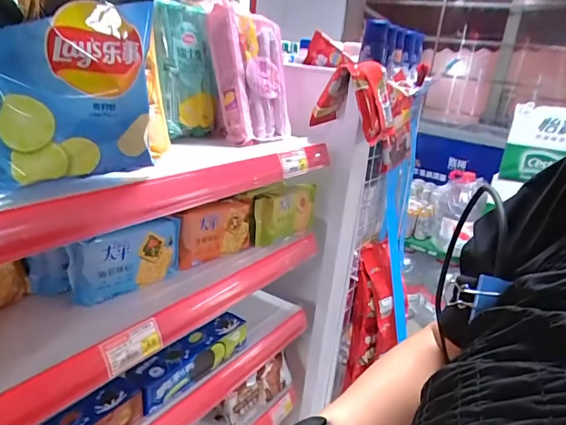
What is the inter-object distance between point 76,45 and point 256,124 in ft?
1.209

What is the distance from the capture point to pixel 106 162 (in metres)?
0.407

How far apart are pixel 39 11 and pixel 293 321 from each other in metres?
0.681

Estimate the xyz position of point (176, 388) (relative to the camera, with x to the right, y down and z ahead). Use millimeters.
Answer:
(-155, 255, 623)

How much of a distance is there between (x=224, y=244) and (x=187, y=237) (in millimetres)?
72

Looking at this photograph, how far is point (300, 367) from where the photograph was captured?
965 mm

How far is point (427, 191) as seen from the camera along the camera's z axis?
2168mm

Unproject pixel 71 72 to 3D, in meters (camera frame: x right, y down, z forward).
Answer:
(-0.172, -0.113, 0.347)

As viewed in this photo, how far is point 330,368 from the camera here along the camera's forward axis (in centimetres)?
99.1

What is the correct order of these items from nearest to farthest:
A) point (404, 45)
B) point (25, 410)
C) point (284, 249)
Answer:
point (25, 410), point (284, 249), point (404, 45)

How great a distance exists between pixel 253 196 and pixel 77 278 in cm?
30.5

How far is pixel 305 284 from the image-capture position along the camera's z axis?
937mm

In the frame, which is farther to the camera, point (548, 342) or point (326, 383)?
point (326, 383)

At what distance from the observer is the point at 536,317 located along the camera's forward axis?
18.1 cm

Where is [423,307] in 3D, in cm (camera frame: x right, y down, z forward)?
(70.5, 48.0, 215.8)

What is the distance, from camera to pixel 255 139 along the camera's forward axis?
0.683 meters

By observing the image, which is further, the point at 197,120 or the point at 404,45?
the point at 404,45

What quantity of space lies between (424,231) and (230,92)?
168.2cm

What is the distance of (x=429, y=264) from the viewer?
216.3cm

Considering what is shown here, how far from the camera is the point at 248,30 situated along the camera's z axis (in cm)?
66.9

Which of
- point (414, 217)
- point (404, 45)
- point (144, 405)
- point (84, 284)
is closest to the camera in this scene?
point (84, 284)

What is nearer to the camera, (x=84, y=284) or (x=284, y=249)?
(x=84, y=284)

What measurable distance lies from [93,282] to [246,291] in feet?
0.752
